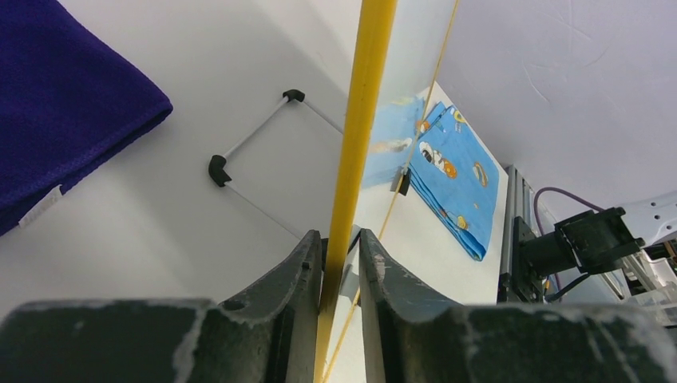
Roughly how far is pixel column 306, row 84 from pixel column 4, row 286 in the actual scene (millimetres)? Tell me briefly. 314 millimeters
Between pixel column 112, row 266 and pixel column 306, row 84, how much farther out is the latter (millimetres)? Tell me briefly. About 209 millimeters.
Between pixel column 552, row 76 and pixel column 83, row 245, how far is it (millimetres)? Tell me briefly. Looks like 809 millimeters.
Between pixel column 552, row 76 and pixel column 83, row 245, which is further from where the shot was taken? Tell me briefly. Pixel column 552, row 76, by depth.
